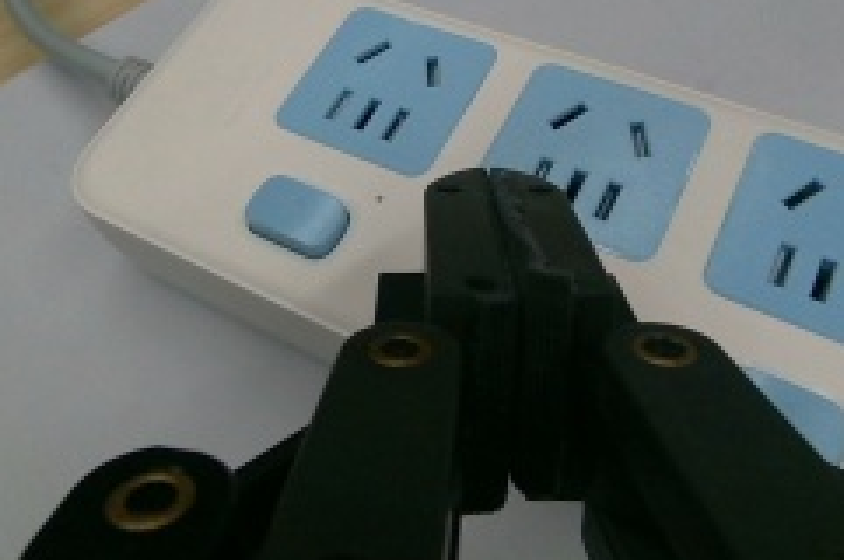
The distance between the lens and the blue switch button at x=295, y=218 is 13.3 centimeters.
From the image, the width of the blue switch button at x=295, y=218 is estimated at 1.2 centimeters.
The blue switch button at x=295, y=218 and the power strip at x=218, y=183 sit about 2.0 centimeters from each other.
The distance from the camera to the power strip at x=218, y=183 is 14.2 centimeters.
